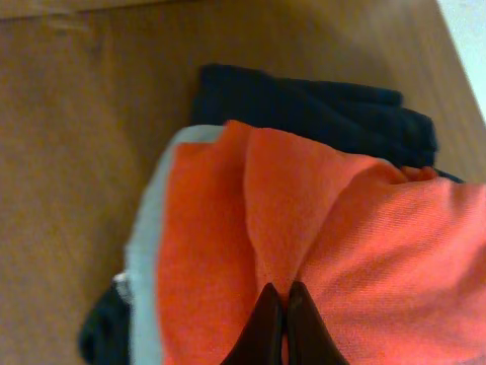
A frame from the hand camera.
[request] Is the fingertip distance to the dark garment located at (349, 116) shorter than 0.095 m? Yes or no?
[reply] no
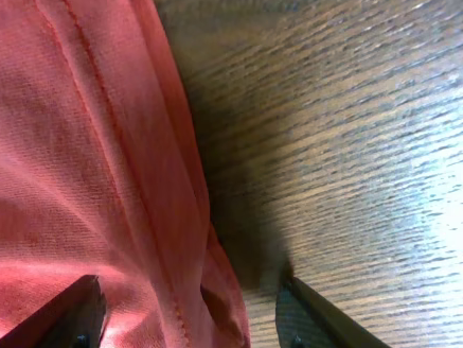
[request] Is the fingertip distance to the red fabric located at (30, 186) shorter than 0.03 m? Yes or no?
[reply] no
